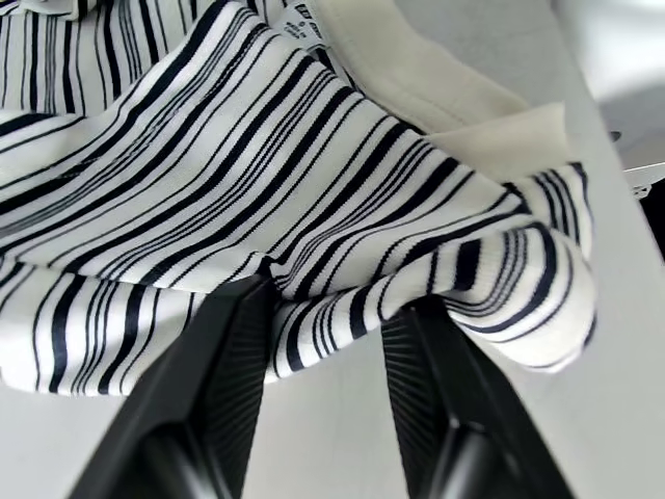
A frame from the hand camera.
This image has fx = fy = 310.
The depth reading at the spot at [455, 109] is 10.6 centimetres.
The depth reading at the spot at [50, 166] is 11.6 centimetres.
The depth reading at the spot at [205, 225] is 10.7 centimetres.
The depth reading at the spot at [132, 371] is 9.7 centimetres.
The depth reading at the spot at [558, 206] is 8.8 centimetres.
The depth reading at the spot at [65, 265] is 10.4 centimetres.
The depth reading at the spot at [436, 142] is 9.7 centimetres.
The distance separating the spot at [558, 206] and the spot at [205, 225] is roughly 10.8 centimetres.
